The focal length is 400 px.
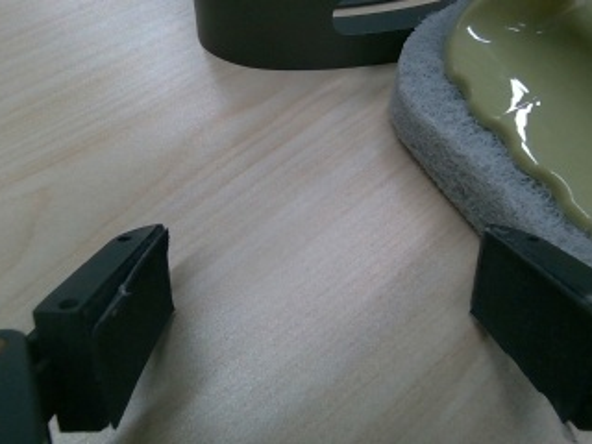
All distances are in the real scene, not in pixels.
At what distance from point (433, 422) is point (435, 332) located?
0.069 feet

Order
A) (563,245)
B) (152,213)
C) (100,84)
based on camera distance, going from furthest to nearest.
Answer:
(100,84)
(152,213)
(563,245)

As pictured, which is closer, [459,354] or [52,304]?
[52,304]

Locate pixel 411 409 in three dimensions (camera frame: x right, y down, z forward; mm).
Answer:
(26, 43, 92)

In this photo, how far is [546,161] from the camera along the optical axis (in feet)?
0.314

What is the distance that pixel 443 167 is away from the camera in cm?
11.2

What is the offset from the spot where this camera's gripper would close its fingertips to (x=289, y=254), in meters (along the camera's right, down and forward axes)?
(-0.008, 0.001, -0.004)

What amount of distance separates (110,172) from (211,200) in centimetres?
3.3

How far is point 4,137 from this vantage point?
125 millimetres

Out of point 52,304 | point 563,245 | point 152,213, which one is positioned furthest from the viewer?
point 152,213

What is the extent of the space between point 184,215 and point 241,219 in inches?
0.65

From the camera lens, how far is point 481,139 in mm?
104

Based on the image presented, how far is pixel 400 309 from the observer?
104mm

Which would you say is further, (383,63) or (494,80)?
(383,63)

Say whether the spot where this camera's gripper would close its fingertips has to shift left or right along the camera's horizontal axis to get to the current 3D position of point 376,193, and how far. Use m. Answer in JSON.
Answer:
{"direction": "right", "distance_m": 0.018}

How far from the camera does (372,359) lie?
3.84 inches

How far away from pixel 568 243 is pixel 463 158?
31 millimetres

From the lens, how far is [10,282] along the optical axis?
102 mm

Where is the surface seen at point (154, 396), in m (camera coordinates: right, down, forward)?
(-0.032, 0.040, 0.091)

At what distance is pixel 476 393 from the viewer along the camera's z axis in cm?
9.5

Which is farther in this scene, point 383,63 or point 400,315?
point 383,63

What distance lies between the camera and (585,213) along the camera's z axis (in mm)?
90

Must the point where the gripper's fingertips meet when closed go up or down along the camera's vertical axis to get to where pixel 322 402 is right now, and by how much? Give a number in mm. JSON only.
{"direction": "down", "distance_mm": 34}

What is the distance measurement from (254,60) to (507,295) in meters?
0.111

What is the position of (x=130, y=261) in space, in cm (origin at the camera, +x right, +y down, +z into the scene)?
(-3.1, 0.7, 7.3)

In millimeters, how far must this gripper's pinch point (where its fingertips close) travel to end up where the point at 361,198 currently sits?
21
